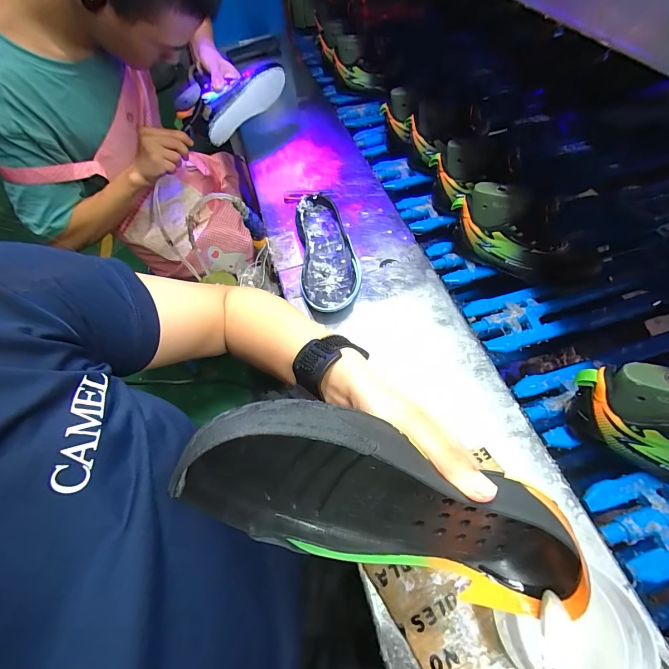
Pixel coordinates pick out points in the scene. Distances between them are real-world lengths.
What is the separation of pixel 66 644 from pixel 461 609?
311 millimetres

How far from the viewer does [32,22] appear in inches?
20.86

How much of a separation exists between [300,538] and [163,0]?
0.656m

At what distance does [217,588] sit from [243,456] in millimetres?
101

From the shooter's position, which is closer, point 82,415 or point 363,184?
point 82,415

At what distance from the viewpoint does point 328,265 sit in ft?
1.833

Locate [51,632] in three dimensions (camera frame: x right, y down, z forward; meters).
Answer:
(-0.116, 0.122, 0.143)

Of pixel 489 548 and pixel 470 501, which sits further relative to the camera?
pixel 489 548

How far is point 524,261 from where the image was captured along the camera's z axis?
1.813 feet

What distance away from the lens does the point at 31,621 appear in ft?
0.459

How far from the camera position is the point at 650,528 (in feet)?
1.216

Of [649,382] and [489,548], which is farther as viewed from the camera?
[649,382]

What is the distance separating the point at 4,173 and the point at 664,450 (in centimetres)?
100.0

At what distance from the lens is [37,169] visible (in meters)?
0.591

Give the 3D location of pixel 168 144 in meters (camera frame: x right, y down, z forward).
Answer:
(-0.296, -0.339, 0.624)

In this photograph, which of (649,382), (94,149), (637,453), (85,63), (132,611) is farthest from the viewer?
(94,149)

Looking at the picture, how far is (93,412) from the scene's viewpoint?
183 mm

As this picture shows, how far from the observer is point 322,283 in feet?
1.794

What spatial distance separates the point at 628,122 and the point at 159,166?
1.018 m

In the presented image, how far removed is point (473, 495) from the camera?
0.607 ft

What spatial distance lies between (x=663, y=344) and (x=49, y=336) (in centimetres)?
70.6

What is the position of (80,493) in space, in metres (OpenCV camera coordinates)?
(-0.120, 0.075, 0.165)

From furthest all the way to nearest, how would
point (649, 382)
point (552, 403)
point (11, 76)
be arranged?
point (11, 76) > point (552, 403) > point (649, 382)
